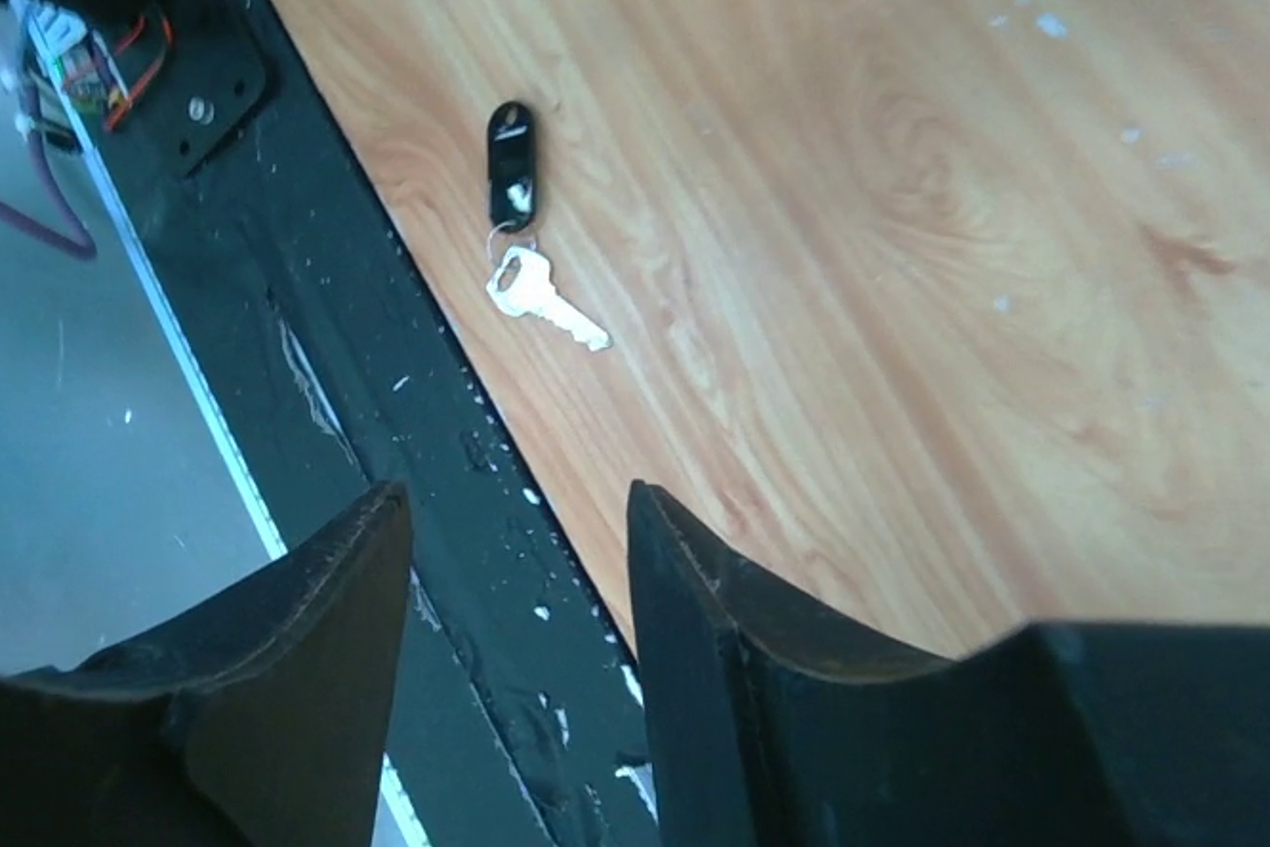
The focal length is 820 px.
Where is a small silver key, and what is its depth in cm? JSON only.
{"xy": [531, 298], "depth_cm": 30.6}
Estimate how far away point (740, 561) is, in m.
0.103
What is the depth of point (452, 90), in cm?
31.6
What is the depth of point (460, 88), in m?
0.315
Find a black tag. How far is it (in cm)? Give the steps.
Position in the image: (513, 178)
Opposite edges: (509, 102), (516, 231)
Apparent size = sqrt((516 - 509)^2 + (231 - 102)^2) = 129 px
True size ≈ 4.8 cm
Distance from the camera = focal length * true size / apparent size = 820 * 4.8 / 129 = 30.5 cm
